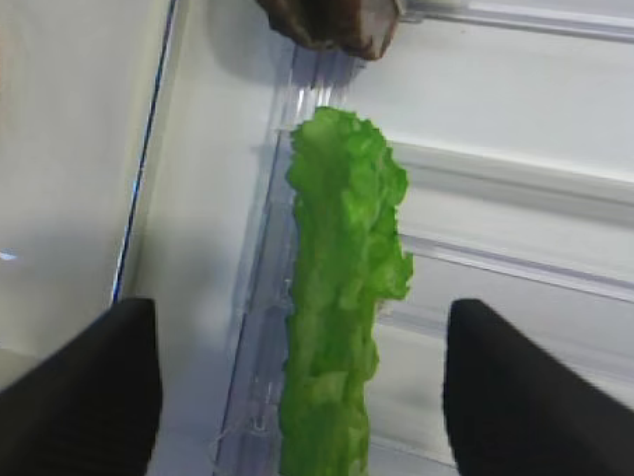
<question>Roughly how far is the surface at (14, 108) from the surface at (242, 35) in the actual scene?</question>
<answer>0.104 m</answer>
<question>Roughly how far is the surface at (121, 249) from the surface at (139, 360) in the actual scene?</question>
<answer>0.178 m</answer>
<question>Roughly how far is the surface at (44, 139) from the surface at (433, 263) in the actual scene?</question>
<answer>0.168 m</answer>
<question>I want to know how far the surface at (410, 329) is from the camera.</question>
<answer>0.252 m</answer>
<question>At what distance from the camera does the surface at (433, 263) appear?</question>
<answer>0.249 m</answer>
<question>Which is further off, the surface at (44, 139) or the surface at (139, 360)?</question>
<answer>the surface at (44, 139)</answer>
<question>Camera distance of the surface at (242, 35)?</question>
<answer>0.264 m</answer>
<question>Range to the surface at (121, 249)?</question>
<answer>0.277 m</answer>
